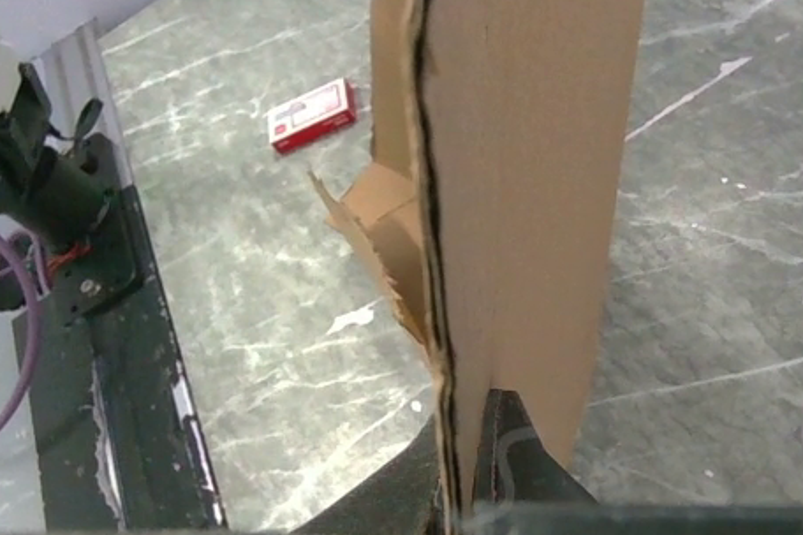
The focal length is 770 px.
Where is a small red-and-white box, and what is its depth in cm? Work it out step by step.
Position in the image: (317, 113)
Endpoints: (269, 135), (354, 97)
Apparent size = √((354 - 269)² + (135 - 97)²) = 93 px
Real size ≈ 7.5 cm
Depth = focal length × real size / apparent size = 770 × 7.5 / 93 = 62.1 cm
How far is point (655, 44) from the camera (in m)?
0.527
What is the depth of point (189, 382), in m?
0.518
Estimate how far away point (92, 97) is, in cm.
72.5
